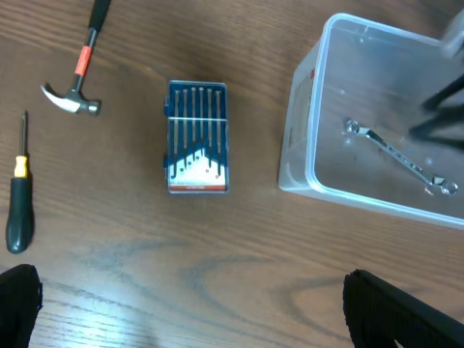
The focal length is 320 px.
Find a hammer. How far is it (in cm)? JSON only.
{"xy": [72, 101], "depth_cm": 34.9}
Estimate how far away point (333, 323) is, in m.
0.362
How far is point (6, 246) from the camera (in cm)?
32.3
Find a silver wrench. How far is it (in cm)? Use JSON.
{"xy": [437, 182], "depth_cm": 40.8}
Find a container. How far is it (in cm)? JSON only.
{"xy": [375, 68], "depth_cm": 38.1}
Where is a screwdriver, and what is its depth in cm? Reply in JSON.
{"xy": [20, 223], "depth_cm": 31.5}
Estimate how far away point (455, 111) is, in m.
0.288
